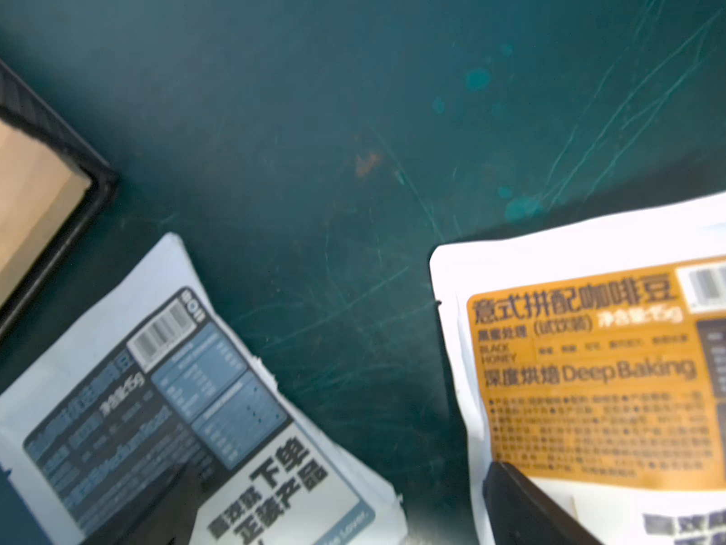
> Check whether the grey-blue pouch at (175,406) sits less than 0.038 metres away from the jaw tips. Answer yes or no.
No.
